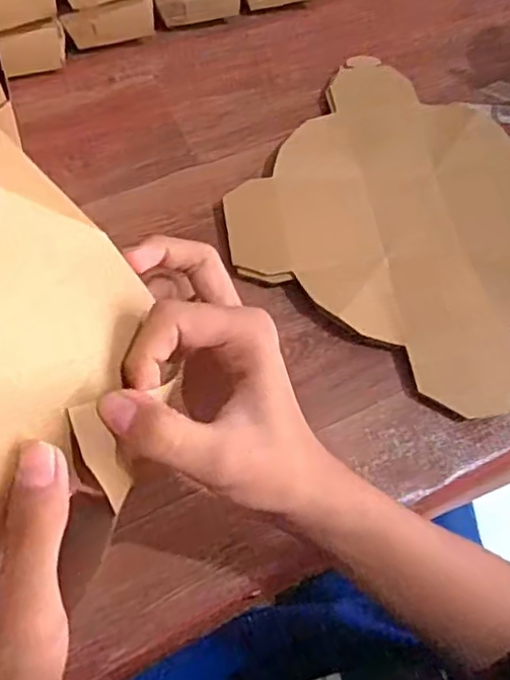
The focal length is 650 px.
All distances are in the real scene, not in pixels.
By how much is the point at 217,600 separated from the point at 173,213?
29.2cm

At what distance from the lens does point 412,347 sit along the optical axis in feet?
1.555

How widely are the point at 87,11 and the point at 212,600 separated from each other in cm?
50.4

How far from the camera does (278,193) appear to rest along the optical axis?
52.1 centimetres

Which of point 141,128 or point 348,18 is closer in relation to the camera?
point 141,128

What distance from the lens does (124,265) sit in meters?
0.280

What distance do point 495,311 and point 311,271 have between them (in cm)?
14.7

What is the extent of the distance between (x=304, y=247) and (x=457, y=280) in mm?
128

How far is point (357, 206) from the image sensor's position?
1.724ft

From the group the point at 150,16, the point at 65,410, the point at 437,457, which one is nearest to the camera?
the point at 65,410

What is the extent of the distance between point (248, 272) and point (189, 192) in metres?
0.100

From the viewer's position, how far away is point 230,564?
1.419 ft

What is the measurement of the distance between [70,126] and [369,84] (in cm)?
28.1

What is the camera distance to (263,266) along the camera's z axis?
49.5 cm

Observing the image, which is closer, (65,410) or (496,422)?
(65,410)

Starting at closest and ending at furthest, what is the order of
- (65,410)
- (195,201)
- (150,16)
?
1. (65,410)
2. (195,201)
3. (150,16)

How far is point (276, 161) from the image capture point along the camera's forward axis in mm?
537

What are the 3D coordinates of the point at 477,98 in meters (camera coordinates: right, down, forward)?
(0.224, -0.244, 0.615)

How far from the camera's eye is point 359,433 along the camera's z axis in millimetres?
466

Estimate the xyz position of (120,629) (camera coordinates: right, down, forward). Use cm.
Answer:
(-7.9, 16.9, 41.5)

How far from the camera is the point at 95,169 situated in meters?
0.567

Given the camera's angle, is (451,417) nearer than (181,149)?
Yes

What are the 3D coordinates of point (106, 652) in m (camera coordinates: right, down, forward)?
(-0.086, 0.180, 0.413)
